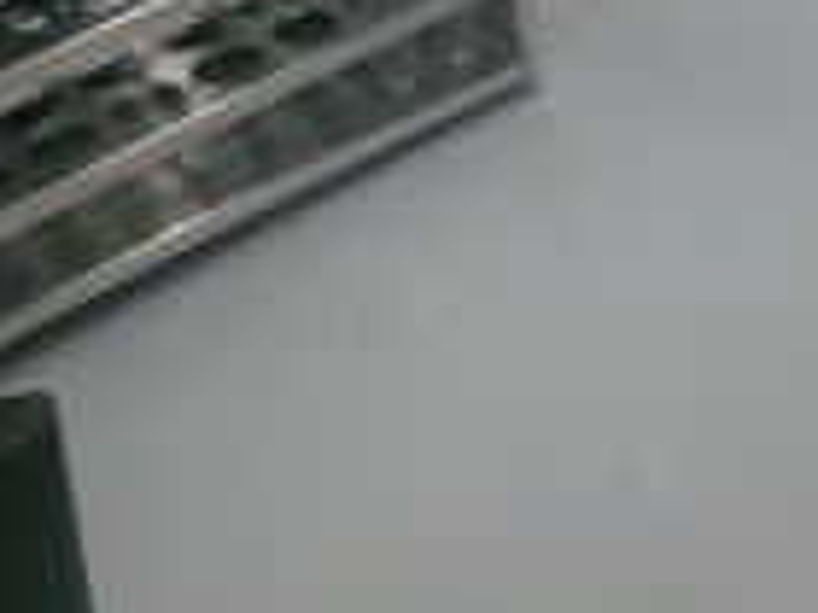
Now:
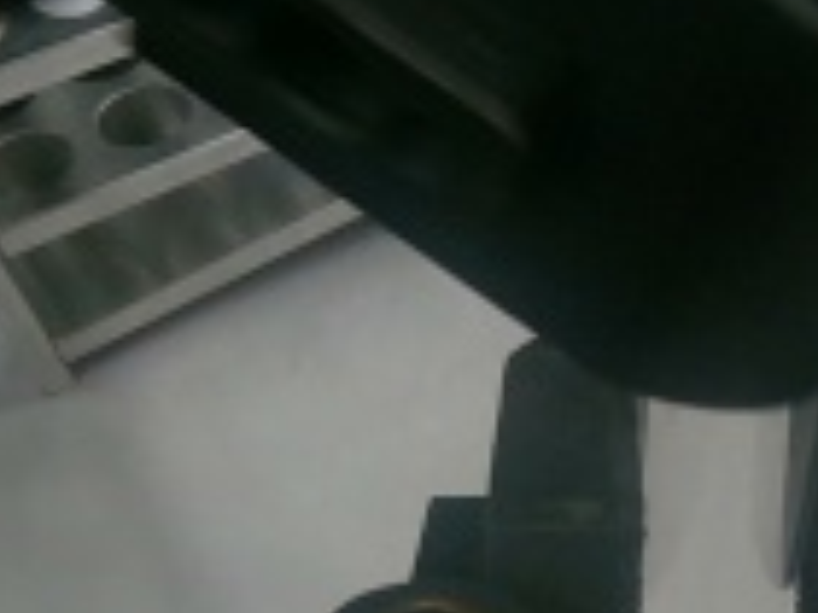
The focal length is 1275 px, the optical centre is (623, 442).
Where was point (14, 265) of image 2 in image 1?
out of view
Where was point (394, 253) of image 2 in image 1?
[43, 373]
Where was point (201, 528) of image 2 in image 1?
out of view
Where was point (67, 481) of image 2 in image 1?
out of view
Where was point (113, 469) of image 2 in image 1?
out of view
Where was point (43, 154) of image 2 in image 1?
out of view
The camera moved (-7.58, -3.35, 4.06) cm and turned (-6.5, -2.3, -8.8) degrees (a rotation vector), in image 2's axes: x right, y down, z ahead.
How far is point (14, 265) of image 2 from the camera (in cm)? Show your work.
In image 1: out of view, so can't triangulate
Depth by eye ≈ 23.9 cm
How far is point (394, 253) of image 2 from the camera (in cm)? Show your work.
In image 1: (43, 373)
Lens distortion: small
Without the rotation = (43, 373) rotated by (6.5, 2.3, 8.8) degrees = (123, 145)
Shift in x = 123 - 394 = -271 px
Pixels from centre = 123 - 623 = -500 px
Depth = (focal length * move right - pixels from centre * move ahead) / shift = (1275 * (-7.58) - (-500) * 4.06) / (-271) = (-9664.5 - (-2030)) / (-271) = -7634.5 / (-271) = 28.2 cm
